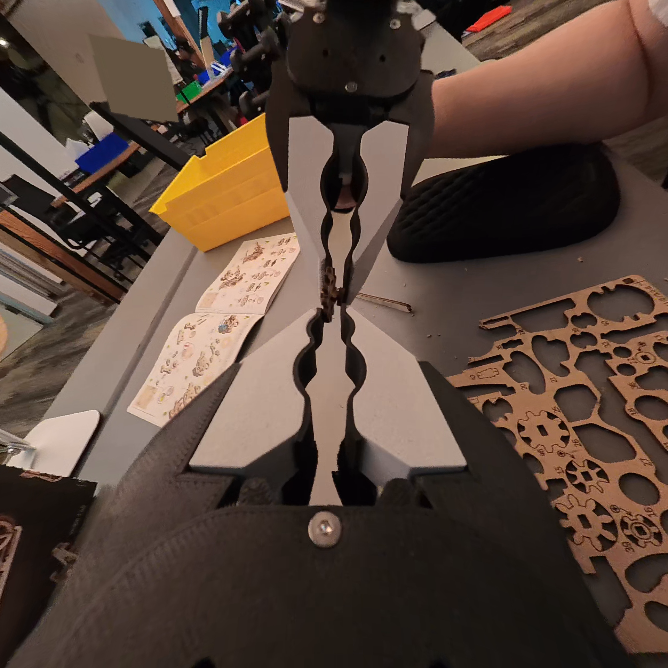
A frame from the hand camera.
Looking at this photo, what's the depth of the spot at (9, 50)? 473.2 cm
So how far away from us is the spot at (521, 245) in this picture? 22.8 cm
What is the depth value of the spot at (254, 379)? 8.9 cm
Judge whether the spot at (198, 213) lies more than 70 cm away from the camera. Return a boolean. false
